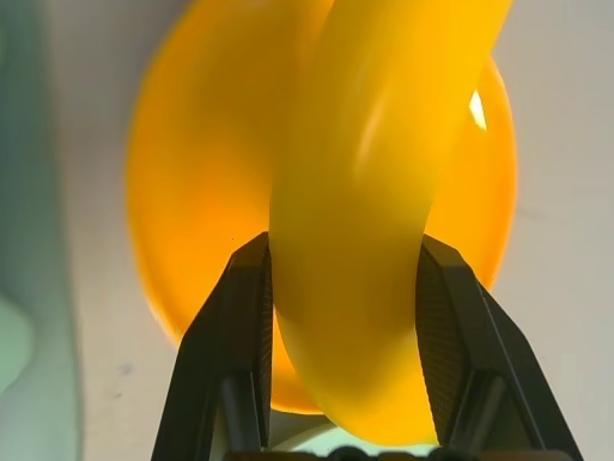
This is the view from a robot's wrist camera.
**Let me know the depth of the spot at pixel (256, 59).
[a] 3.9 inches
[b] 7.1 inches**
[b] 7.1 inches

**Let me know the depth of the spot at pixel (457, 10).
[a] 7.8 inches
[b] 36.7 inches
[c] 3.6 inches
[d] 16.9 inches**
[c] 3.6 inches

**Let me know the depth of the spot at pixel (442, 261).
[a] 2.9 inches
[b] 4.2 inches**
[b] 4.2 inches

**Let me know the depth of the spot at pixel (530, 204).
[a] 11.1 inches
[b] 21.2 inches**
[a] 11.1 inches

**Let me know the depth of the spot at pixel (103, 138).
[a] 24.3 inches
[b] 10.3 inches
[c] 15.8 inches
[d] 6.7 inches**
[d] 6.7 inches

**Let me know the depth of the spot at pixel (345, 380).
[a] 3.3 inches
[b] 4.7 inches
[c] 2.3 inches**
[b] 4.7 inches

